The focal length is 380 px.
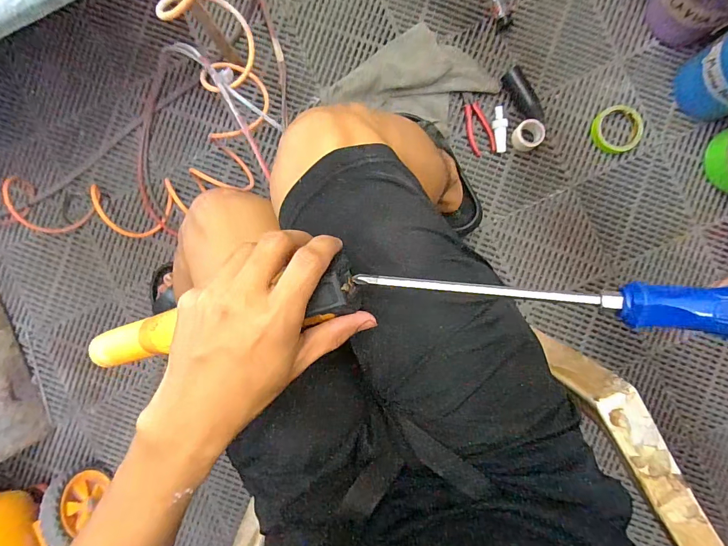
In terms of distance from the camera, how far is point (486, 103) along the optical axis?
31.41 inches

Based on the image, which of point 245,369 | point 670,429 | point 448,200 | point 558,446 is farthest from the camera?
point 670,429

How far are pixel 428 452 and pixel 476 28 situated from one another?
2.737 ft

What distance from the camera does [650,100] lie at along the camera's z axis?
791mm

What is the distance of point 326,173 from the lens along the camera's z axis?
0.280 metres

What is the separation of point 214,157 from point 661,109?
948mm

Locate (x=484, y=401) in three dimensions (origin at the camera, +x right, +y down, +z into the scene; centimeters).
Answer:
(10.9, 11.6, 34.0)

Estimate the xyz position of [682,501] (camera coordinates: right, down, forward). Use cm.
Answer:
(29.2, 20.9, 34.6)

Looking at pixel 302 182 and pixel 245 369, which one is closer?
pixel 245 369

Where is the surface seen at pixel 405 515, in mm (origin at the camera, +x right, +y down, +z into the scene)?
(35, 207, 322)

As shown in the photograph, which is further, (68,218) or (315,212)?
(68,218)

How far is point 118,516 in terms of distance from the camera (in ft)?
0.746

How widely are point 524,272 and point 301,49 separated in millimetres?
671

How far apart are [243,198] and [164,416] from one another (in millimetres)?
226

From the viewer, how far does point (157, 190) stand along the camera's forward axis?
2.671 ft

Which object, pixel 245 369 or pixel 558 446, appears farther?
pixel 558 446

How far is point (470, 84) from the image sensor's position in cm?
78.2

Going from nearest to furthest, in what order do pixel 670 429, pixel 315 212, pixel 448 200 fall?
1. pixel 315 212
2. pixel 448 200
3. pixel 670 429

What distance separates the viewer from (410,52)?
0.772 metres

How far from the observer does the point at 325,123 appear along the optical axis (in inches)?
11.42

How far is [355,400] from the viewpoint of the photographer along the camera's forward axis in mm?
357

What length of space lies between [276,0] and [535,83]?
575 millimetres

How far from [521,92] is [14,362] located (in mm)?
1198
